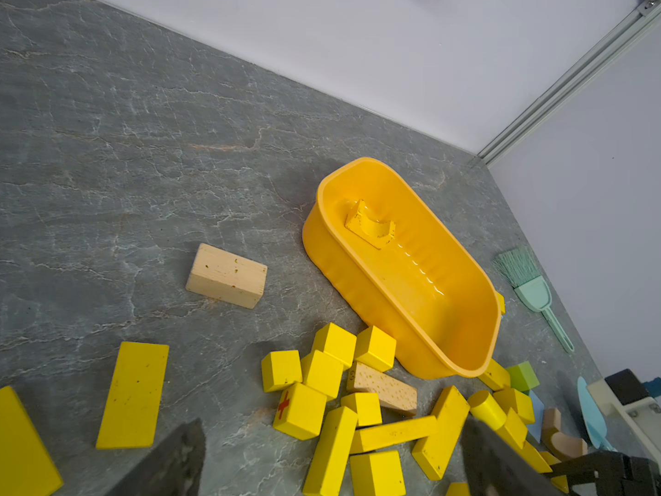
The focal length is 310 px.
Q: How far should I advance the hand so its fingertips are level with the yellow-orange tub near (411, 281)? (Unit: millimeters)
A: ~295 mm.
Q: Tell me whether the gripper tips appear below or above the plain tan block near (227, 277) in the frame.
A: Below.
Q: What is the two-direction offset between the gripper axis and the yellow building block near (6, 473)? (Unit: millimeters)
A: Left: 169 mm; down: 78 mm.
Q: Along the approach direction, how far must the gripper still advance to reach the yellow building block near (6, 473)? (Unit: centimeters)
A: ~3.8 cm.
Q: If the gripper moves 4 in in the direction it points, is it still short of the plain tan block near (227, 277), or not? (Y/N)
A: Y.
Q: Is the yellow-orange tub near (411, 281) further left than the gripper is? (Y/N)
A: N.
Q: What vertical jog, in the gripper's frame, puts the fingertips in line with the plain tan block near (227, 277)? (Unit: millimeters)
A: Down: 36 mm.
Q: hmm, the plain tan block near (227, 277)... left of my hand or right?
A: Left.
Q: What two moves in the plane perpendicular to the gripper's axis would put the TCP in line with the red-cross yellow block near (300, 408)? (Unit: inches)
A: Left: 0.7 in; down: 4.3 in.
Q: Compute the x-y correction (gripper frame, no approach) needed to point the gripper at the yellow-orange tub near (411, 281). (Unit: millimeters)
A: Right: 115 mm; down: 116 mm.
